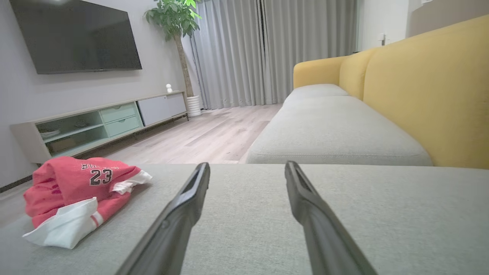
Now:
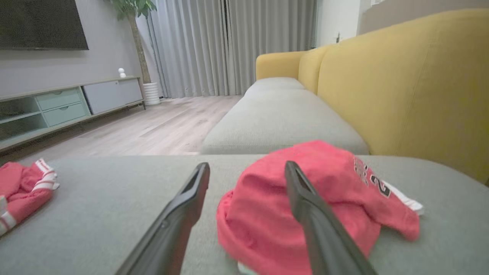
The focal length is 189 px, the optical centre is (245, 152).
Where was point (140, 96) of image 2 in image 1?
[184, 109]
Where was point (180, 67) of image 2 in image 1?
[220, 79]
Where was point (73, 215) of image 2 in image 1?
[149, 216]
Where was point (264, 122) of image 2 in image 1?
[311, 131]
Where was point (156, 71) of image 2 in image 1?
[197, 85]
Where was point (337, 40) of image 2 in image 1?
[383, 43]
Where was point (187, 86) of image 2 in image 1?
[226, 97]
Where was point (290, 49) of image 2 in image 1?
[329, 55]
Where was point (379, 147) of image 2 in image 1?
[445, 157]
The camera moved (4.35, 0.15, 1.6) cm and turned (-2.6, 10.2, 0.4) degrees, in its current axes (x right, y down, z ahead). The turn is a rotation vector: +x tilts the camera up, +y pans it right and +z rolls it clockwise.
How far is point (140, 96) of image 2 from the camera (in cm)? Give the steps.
Match in image 1: (184, 109)
Lens distortion: small
Corrected for the turn = (184, 109) rotated by (2.6, -10.2, -0.4) degrees = (143, 97)
Disparity in x = 143 − 140 = 3 px, too small to triangulate
Depth ≈ 275.2 cm
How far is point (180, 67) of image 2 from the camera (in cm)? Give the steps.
Match in image 1: (220, 79)
Lens distortion: small
Corrected for the turn = (220, 79) rotated by (2.6, -10.2, -0.4) degrees = (183, 66)
Disparity in x = 183 − 180 = 3 px, too small to triangulate
Depth ≈ 355.7 cm
